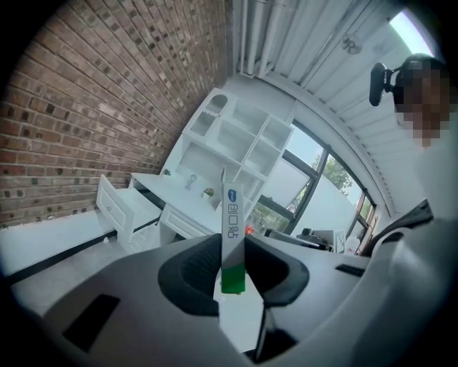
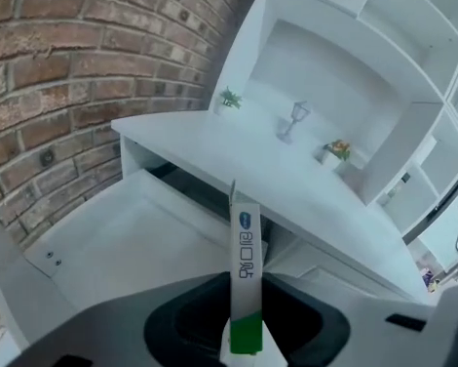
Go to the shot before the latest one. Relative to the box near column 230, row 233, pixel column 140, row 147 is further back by 65.1 centimetres.
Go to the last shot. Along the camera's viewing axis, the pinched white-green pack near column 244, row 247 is 9.5 centimetres out.
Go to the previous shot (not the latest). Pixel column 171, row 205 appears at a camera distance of 65.6 centimetres.
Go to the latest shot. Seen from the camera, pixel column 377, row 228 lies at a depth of 32.1 centimetres.
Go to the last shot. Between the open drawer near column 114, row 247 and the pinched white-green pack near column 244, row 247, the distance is 29.9 centimetres.
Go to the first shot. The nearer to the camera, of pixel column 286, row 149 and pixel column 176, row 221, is pixel column 176, row 221.
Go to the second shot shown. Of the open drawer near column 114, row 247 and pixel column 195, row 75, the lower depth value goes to the open drawer near column 114, row 247.
